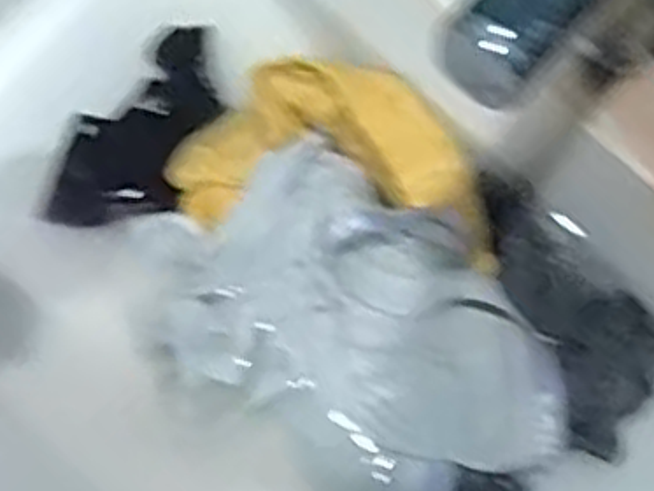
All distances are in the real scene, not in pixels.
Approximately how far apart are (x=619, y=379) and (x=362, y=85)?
0.210 meters

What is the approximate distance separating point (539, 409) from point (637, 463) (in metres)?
0.082

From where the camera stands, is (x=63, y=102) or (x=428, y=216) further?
(x=63, y=102)

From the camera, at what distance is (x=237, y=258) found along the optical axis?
23.16 inches

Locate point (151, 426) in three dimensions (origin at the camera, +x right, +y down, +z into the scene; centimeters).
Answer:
(-9.4, 9.7, 59.5)

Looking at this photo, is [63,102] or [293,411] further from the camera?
[63,102]

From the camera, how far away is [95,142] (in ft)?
2.012

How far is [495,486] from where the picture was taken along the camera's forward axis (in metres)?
0.552

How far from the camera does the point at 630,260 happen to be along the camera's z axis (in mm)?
595

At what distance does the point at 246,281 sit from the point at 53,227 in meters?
0.115

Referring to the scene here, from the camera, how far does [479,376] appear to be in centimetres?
56.1

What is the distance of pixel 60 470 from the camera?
23.27 inches

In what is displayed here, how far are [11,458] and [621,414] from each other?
12.80 inches

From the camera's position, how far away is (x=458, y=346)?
1.852ft

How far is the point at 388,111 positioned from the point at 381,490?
0.202 m

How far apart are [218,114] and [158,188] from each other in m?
0.053

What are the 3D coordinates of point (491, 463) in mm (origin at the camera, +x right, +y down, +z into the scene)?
(81, 108, 553)

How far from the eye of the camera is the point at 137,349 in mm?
603

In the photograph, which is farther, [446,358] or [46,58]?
[46,58]

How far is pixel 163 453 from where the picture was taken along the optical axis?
0.592 metres

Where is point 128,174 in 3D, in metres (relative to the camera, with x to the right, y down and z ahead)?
(-0.108, -0.039, 0.609)
